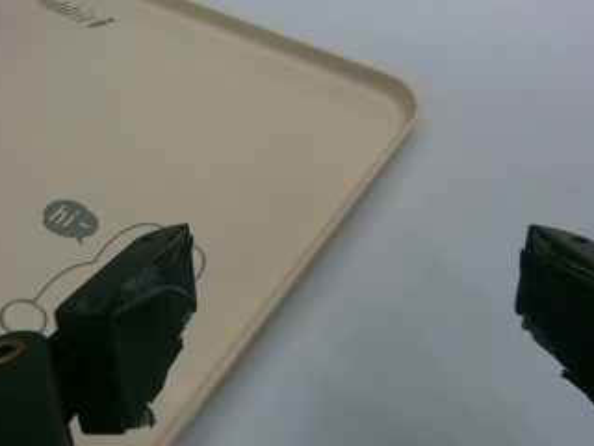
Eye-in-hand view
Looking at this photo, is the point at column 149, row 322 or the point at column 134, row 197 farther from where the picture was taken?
point at column 134, row 197
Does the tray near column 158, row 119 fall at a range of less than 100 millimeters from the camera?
Nope
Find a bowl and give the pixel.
Not found
